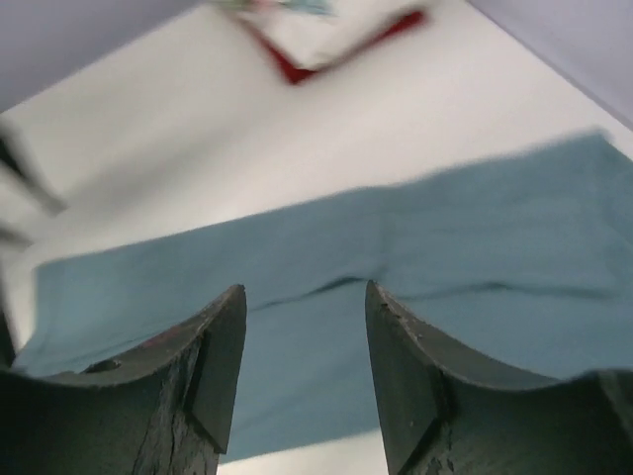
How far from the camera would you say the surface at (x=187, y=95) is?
53.3 centimetres
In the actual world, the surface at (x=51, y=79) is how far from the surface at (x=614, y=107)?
79.4 centimetres
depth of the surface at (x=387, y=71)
50.4 centimetres
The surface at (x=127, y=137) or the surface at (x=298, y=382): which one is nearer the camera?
the surface at (x=298, y=382)
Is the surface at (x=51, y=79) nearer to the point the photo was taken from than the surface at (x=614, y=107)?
no
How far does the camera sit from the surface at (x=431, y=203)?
42.6 centimetres
